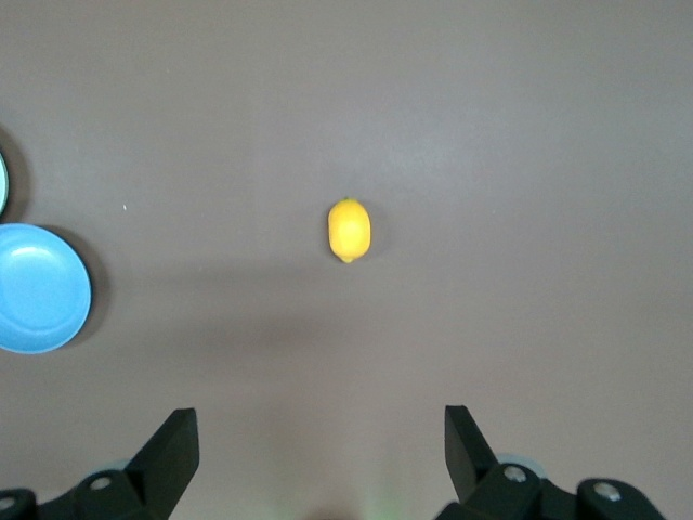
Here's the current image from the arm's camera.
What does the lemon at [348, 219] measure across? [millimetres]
Approx. 58 mm

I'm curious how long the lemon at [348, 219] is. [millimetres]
Approx. 91 mm

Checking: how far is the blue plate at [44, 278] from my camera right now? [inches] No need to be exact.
Approx. 25 in

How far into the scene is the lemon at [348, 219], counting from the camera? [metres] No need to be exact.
Approx. 0.58 m

